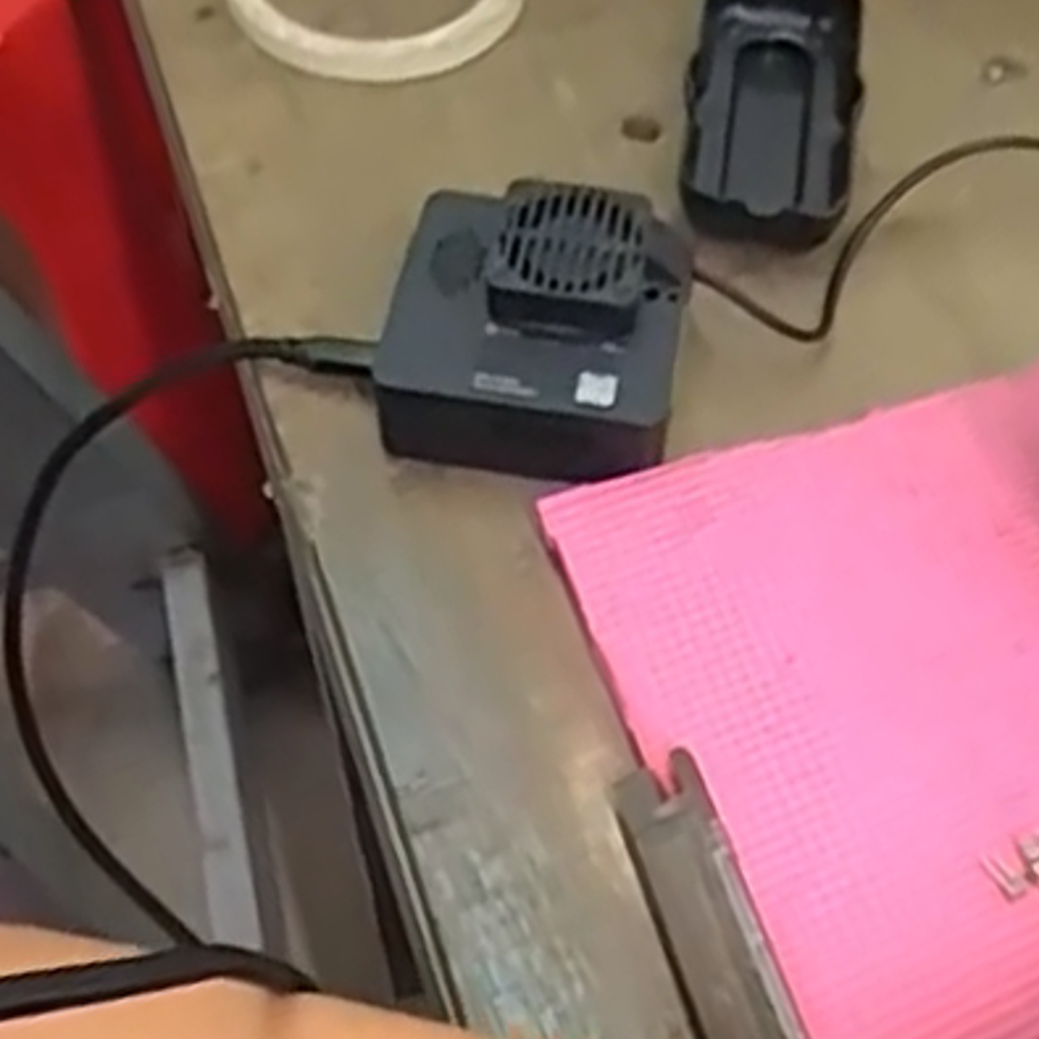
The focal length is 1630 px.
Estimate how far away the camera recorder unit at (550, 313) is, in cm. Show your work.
Edge pixels: (379, 334), (681, 334)
True span ≈ 8.3 cm
Span in pixels = 681 - 379 = 302 px
Depth = focal length * true span / span in pixels = 1630 * 8.3 / 302 = 44.8 cm
